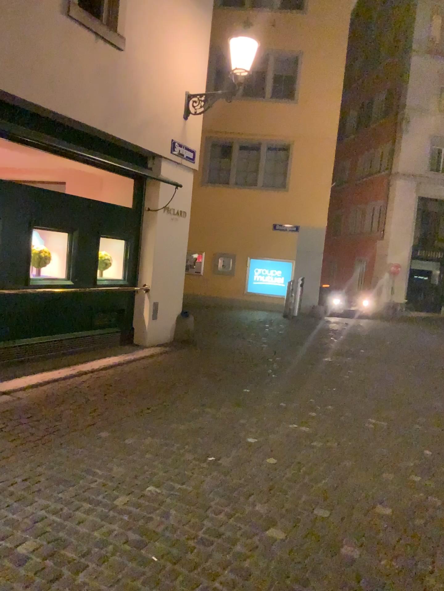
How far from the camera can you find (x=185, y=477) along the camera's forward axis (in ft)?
11.0

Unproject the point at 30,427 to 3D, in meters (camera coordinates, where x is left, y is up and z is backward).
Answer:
(1.61, -1.16, -4.13)

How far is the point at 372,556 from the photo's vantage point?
2652 mm

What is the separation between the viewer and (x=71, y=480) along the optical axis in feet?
10.6

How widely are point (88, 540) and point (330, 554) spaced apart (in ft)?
4.22

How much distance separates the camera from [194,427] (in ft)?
14.4

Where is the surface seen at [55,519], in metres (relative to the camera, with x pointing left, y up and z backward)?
(0.93, -1.29, -2.75)

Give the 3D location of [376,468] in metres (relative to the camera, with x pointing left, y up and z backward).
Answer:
(-1.20, -1.38, -3.78)

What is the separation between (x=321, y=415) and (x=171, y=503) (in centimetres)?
226

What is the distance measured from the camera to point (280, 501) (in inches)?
123

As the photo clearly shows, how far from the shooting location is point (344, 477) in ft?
11.7

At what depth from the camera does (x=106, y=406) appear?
4.83m

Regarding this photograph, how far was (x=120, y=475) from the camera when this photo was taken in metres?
3.33

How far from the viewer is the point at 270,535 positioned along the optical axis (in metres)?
2.74
